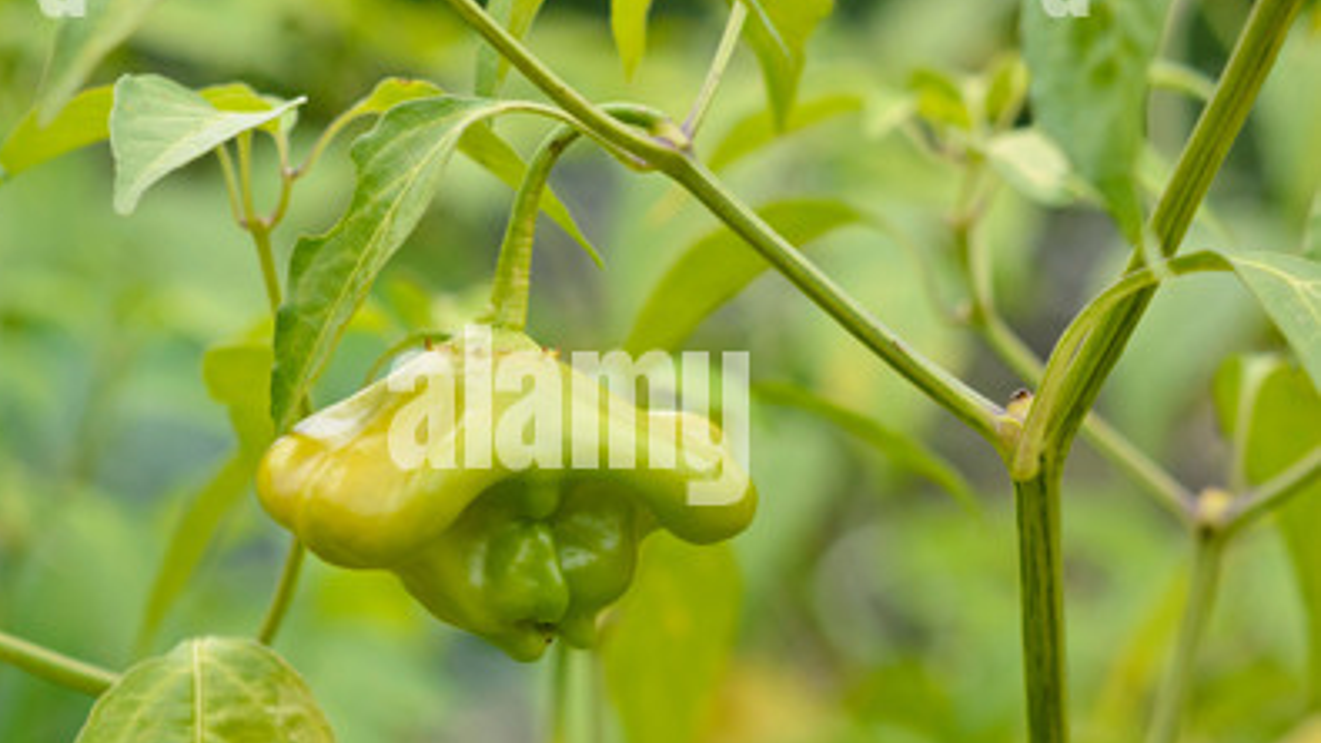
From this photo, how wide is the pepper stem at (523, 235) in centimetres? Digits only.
0.4

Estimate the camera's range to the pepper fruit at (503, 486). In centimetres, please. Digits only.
35.3

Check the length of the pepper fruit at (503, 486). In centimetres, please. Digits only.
6.0

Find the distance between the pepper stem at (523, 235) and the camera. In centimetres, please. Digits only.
35.6

